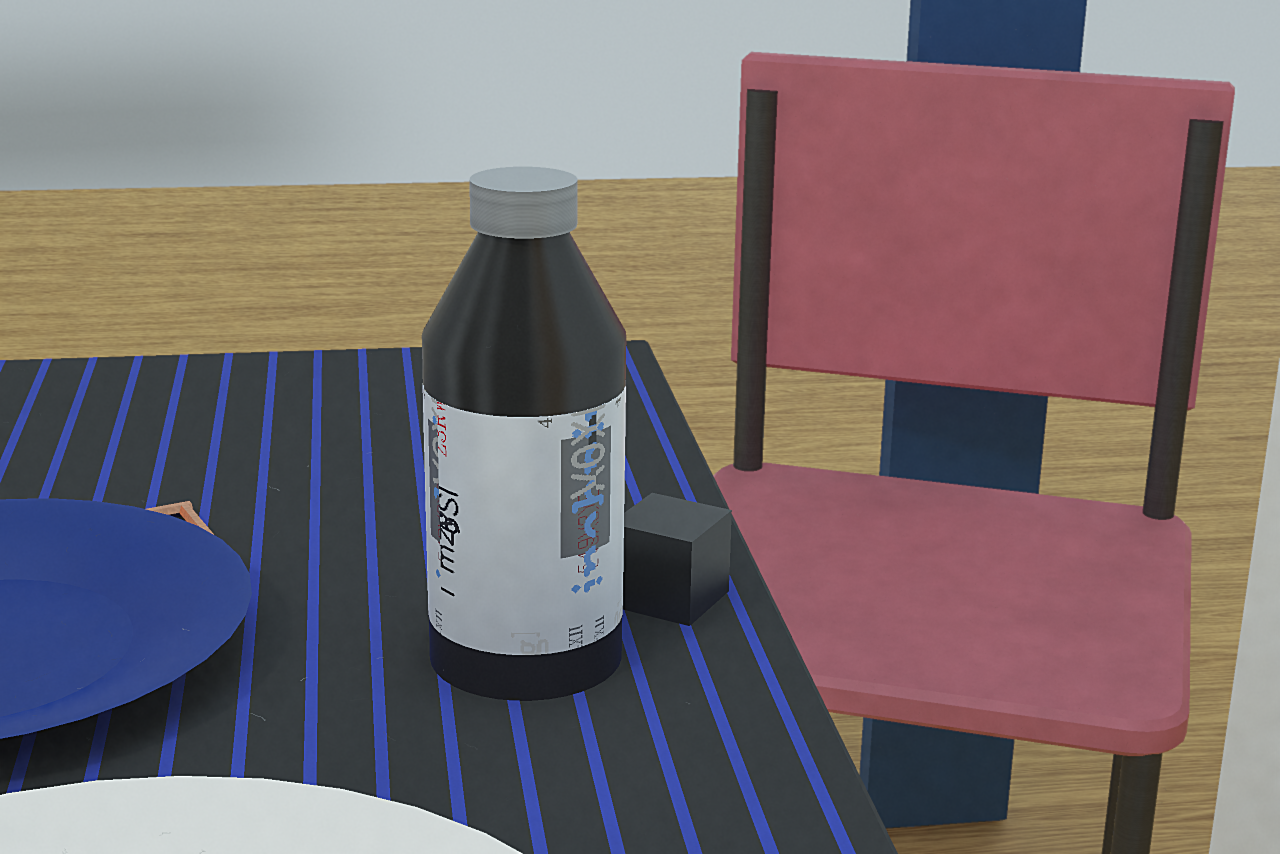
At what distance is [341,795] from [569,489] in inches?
4.38

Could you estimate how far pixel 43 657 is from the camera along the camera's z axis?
569mm

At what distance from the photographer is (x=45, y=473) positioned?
0.713m

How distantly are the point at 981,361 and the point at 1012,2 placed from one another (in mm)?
337

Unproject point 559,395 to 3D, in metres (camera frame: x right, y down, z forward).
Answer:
(-0.022, -0.009, 0.527)

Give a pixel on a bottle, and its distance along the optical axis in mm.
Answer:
[524,452], 530 mm

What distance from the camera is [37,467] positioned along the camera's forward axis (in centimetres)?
71.9

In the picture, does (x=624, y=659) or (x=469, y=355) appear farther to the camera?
(x=624, y=659)

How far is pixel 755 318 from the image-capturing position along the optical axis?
1760 millimetres

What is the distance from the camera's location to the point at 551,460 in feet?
1.747

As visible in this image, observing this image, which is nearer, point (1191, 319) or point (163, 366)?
point (163, 366)

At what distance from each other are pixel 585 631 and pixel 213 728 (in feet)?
0.357

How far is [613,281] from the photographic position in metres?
4.010

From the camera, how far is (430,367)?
0.537 meters

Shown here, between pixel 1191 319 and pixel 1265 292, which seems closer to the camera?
pixel 1191 319

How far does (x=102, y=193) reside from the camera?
4.636 m

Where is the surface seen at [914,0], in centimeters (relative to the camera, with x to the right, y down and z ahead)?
(25.5, -39.6, 177.8)

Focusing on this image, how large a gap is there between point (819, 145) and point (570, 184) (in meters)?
1.202
